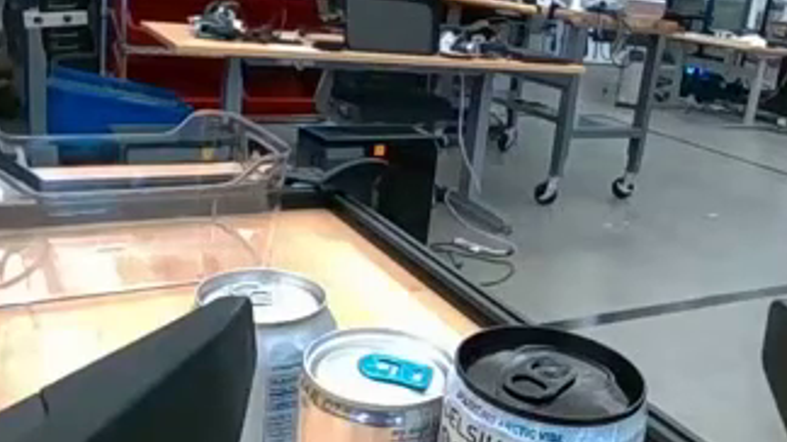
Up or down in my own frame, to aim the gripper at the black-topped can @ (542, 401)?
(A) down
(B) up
A
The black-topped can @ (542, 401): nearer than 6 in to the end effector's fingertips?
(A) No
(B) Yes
B
